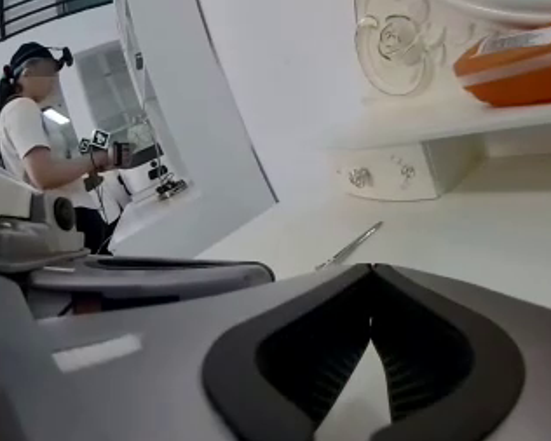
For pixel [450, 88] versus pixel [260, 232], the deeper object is pixel [260, 232].
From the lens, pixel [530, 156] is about 19.9 cm away.
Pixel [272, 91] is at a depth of 65.8 cm.
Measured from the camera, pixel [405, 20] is 23.2 cm away.
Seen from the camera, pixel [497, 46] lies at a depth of 12.2 cm.
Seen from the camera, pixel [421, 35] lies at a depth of 23.1 cm.
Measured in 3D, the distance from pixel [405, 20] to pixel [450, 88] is 10.8 cm.
